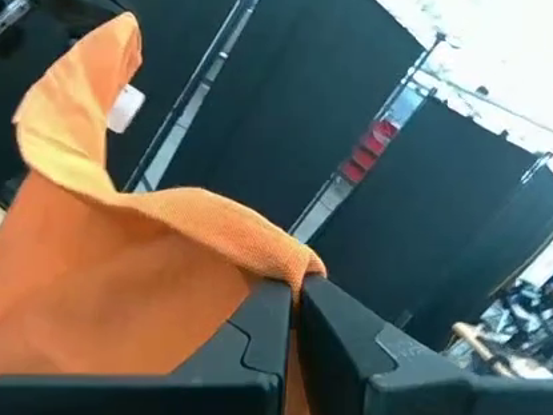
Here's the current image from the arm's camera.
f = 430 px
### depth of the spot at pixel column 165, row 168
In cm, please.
176.4

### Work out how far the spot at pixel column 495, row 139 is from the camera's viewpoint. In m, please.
2.729

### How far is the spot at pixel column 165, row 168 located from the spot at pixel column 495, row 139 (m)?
2.051

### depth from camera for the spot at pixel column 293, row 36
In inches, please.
66.9

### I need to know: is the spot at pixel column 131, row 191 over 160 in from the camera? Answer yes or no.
No.

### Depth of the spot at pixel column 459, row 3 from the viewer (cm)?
379.9

